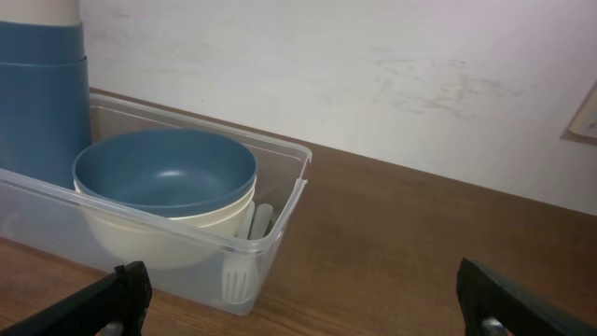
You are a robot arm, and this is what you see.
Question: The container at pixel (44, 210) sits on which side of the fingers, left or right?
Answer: left

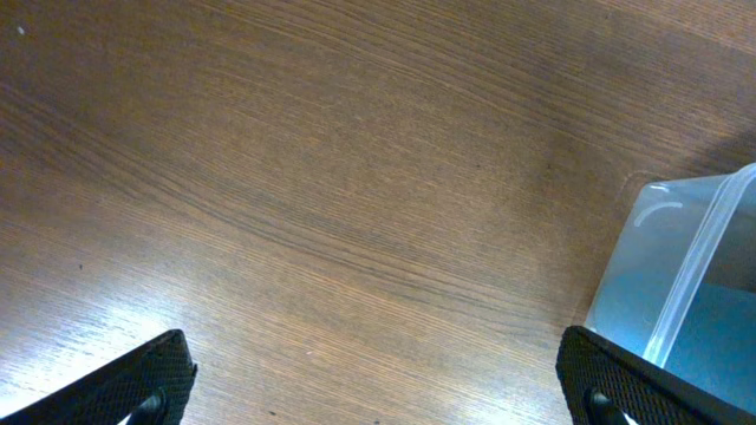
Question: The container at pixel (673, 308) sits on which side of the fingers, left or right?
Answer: right

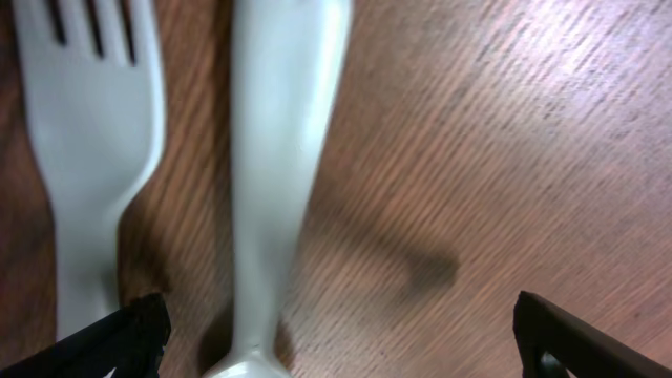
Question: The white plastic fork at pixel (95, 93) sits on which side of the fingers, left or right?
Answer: left

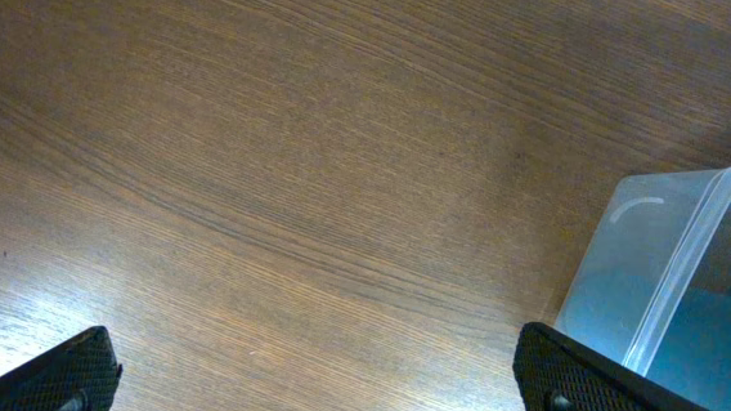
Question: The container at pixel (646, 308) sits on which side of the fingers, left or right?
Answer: right

